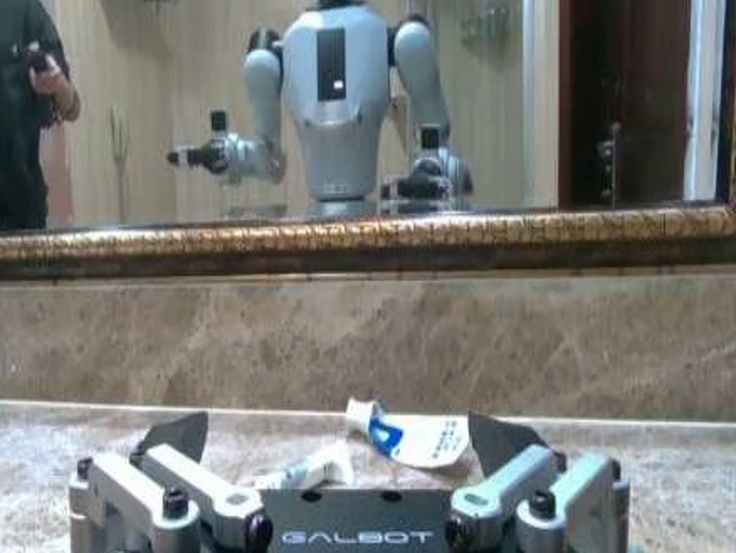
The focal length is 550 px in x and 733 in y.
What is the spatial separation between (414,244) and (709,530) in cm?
32.4

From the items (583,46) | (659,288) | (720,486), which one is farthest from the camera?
(583,46)

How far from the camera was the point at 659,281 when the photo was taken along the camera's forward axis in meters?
0.61

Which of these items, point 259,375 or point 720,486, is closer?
point 720,486

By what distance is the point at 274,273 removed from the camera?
2.159ft

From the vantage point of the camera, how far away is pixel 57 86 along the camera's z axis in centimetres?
156.0

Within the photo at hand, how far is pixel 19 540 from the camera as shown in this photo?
1.529 ft

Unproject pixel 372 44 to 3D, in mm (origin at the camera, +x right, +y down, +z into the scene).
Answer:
(8, -454, 1423)

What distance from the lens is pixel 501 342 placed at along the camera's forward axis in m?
0.64

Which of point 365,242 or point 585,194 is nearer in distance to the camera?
point 365,242

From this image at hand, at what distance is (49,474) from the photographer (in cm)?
56.3

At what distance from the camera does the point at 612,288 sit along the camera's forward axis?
0.62 m

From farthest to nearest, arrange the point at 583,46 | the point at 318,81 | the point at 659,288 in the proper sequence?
the point at 583,46, the point at 318,81, the point at 659,288

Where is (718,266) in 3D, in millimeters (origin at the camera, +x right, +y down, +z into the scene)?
(363, -9, 611)

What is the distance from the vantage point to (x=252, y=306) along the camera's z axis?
66.5 centimetres

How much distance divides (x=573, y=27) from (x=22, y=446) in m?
1.60

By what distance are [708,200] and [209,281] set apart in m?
0.56

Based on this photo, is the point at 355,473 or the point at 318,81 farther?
the point at 318,81

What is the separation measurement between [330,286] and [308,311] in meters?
0.04

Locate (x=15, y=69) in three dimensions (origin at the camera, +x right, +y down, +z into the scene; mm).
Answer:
(-1079, -475, 1553)

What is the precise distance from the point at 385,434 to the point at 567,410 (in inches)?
8.18

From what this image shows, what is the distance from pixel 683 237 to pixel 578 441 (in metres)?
0.19

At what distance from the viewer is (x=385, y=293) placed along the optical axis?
25.45 inches
